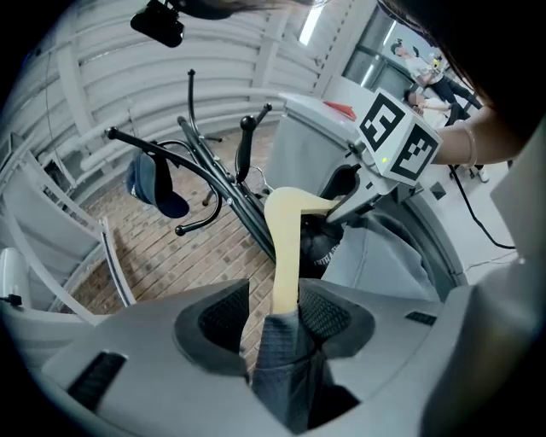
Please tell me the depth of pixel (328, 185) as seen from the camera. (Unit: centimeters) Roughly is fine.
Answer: 21 centimeters or so.
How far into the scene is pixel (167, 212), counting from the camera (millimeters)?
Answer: It's 206 millimeters away.
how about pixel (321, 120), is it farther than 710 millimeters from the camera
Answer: no
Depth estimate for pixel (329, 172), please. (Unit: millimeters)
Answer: Approximately 211 millimeters.
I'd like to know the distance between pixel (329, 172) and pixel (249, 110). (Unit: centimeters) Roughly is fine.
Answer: It's about 163 centimeters.
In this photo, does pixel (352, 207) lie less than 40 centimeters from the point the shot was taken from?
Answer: yes
